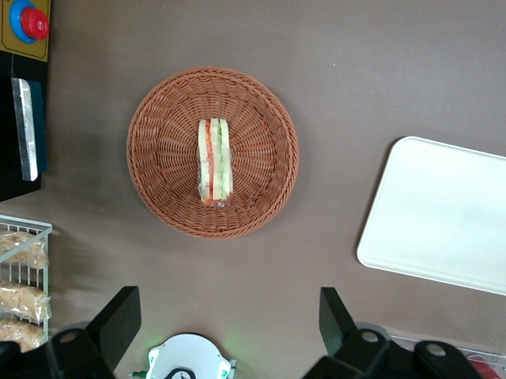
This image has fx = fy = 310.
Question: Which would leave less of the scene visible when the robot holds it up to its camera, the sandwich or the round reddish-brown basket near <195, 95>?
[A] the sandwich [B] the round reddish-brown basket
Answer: [B]

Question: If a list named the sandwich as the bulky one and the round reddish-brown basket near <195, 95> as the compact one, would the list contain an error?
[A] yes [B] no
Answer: [A]

